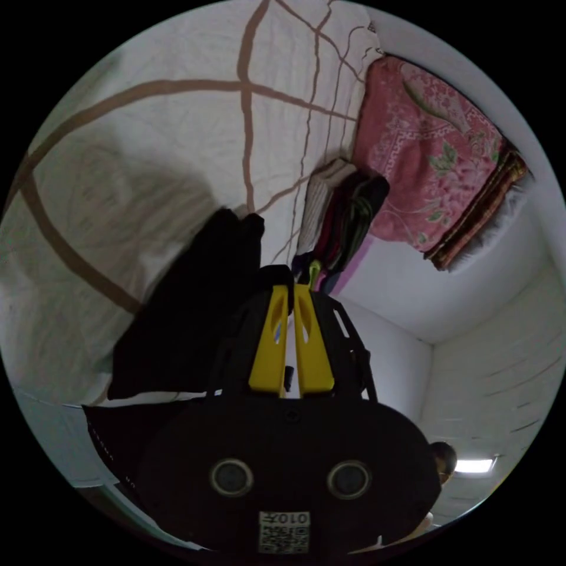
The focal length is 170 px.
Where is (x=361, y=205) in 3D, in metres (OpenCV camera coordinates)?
(0.235, -0.253, 0.437)

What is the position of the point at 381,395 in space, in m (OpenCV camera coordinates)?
(1.436, 1.596, 1.909)

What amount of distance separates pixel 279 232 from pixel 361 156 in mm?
598

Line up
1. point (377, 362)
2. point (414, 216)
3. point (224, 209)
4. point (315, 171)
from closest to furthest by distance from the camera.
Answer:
point (224, 209)
point (315, 171)
point (414, 216)
point (377, 362)

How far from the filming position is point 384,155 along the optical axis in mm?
519

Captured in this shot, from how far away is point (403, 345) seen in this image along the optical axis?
2.337m

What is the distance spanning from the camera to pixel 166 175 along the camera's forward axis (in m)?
0.105

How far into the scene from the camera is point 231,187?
0.639 feet

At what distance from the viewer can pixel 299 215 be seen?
0.559 meters

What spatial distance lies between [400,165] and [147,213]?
91.7cm

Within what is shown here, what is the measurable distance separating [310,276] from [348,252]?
259mm

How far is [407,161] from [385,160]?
10.5 centimetres

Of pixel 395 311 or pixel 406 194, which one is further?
pixel 395 311

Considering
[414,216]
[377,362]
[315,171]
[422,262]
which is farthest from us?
[377,362]

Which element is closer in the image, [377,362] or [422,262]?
[422,262]

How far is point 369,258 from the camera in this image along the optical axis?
6.290ft

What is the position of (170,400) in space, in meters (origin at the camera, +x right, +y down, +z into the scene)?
(-0.268, 0.261, 0.274)

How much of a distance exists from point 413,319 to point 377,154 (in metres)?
2.659

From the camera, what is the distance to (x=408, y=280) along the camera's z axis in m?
1.829

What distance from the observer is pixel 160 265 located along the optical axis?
0.487 ft

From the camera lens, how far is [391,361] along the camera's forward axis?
7.205 ft

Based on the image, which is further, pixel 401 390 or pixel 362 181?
pixel 401 390

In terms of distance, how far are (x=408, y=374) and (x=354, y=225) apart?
293.1 cm
